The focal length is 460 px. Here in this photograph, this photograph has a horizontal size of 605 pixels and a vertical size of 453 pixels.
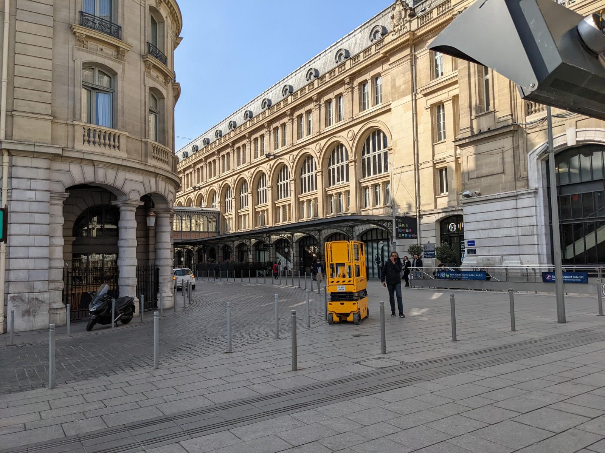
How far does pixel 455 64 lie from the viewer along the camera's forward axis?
32.8 meters

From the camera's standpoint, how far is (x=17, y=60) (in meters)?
13.7

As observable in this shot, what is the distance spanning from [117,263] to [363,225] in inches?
1026

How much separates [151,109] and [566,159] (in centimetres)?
2024

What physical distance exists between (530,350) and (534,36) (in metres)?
7.96

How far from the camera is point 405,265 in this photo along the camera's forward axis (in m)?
26.9

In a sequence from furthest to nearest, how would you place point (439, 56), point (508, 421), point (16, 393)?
1. point (439, 56)
2. point (16, 393)
3. point (508, 421)

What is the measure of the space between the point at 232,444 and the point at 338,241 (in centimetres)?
909

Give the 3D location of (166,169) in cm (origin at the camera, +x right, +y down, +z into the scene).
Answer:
(-541, -229, 1847)

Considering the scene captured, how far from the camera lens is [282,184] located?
5512 centimetres

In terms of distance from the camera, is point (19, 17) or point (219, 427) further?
point (19, 17)

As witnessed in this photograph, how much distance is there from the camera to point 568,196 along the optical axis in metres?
23.8

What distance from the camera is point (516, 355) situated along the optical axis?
8.13 meters

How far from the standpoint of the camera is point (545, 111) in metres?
23.8

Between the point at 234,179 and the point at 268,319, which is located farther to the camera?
the point at 234,179

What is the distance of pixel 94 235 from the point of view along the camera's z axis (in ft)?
58.3

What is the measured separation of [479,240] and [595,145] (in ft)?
24.3

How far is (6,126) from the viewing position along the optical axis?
13.4 metres

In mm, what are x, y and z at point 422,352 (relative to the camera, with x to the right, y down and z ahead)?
(2214, 2339, 8562)

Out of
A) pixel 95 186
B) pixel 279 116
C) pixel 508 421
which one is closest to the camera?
pixel 508 421

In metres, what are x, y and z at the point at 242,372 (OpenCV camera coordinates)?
(-0.98, 2.38, 7.55)

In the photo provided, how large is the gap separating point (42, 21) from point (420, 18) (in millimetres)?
29103

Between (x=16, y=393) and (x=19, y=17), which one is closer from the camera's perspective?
(x=16, y=393)
